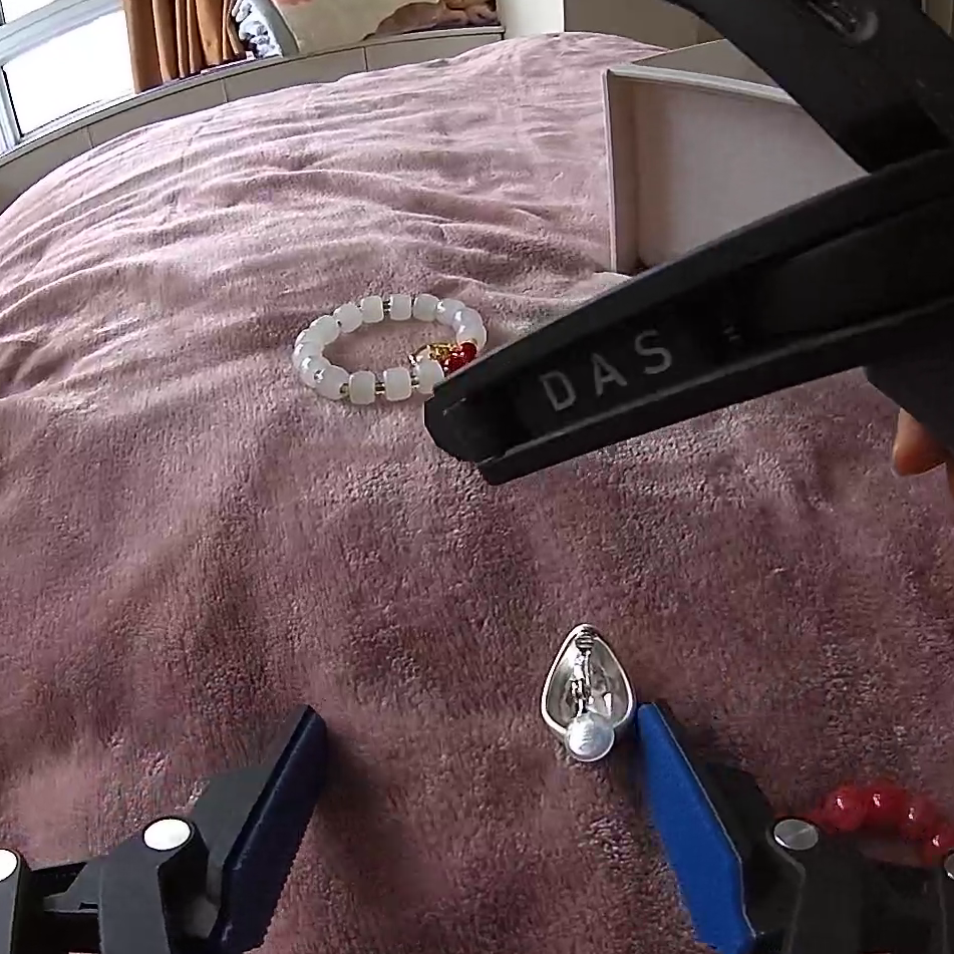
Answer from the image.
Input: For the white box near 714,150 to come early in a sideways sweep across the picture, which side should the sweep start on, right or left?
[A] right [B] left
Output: [A]
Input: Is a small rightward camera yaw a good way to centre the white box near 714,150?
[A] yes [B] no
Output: [A]
